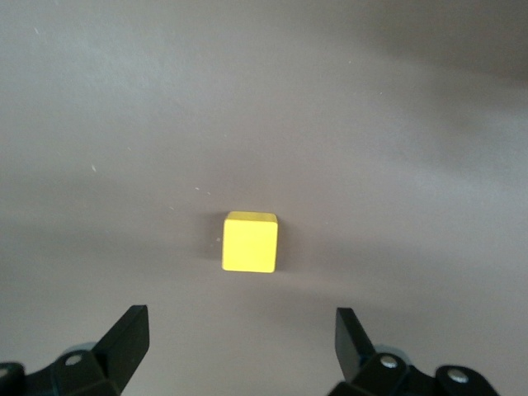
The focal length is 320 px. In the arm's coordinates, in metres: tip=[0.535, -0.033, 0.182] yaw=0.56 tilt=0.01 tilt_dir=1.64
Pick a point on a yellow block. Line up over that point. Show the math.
Yellow block: at (250, 231)
Going straight down, the gripper lands at: (252, 247)
Error right in the picture ≈ -0.002 m
Error up in the picture ≈ 0.016 m
Picture right, in the arm's axes = (cos(yaw), sin(yaw)) = (cos(0.56), sin(0.56)) = (0.847, 0.531)
Picture up, in the arm's axes = (-sin(yaw), cos(yaw)) = (-0.531, 0.847)
Move = error right × picture right + error up × picture up = -0.002 × (0.847, 0.531) + 0.016 × (-0.531, 0.847) = (-0.010, 0.012) m
Goal = tip + move = (0.535, -0.033) + (-0.010, 0.012) = (0.525, -0.021) m
Length of the move = √((-0.010)² + 0.012²) = 0.016 m
Lined up already (within 0.02 m)? 0.016 < 0.02, so yes
